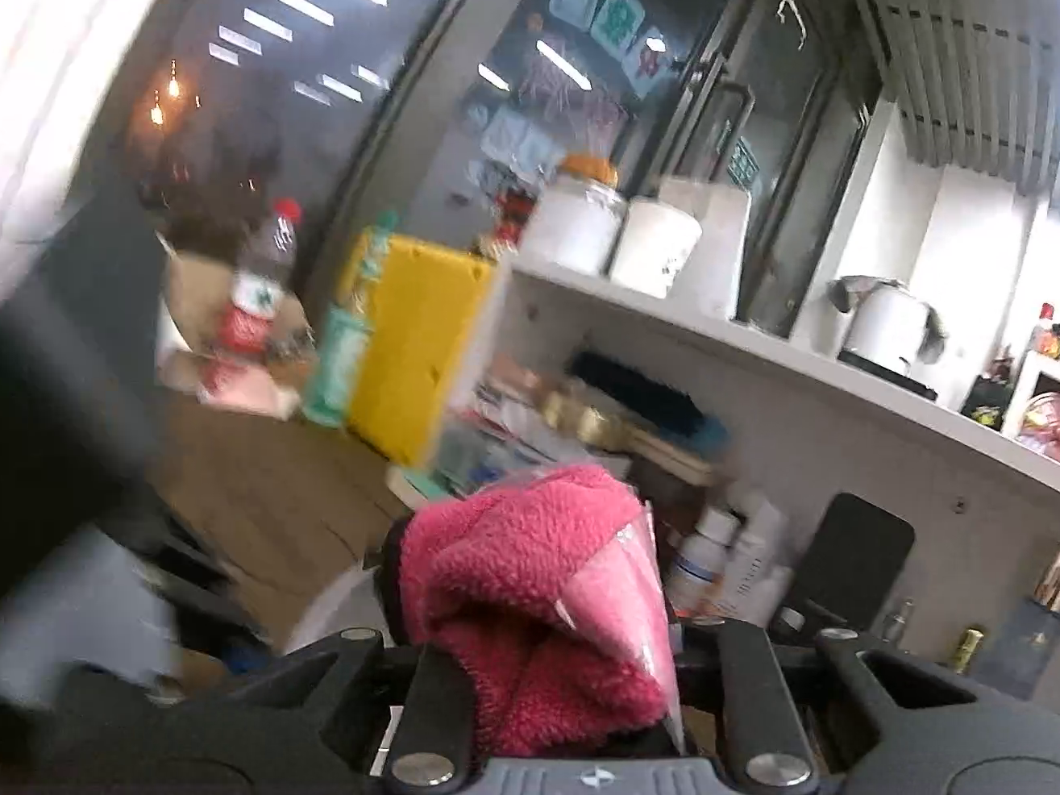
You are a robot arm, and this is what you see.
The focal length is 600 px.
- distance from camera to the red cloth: 8.2 centimetres
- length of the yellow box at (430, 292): 21.5 centimetres
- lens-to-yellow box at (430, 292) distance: 56.3 centimetres
